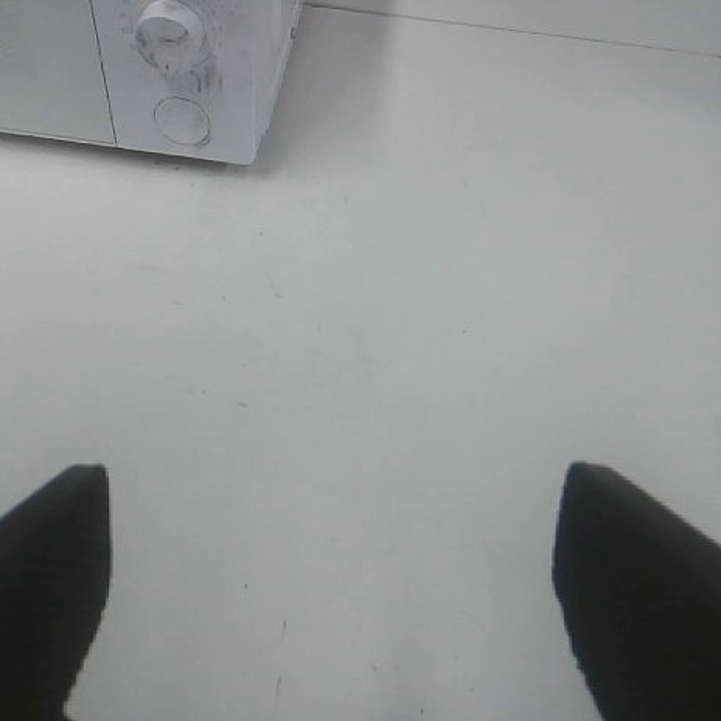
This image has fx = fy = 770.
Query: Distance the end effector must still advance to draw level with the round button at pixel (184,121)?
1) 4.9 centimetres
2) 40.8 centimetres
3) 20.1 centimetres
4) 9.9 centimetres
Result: 2)
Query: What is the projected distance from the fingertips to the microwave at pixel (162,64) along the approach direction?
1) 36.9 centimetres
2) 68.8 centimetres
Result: 1)
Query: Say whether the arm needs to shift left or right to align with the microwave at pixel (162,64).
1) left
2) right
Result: 1)
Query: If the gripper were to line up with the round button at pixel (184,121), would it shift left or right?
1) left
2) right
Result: 1)
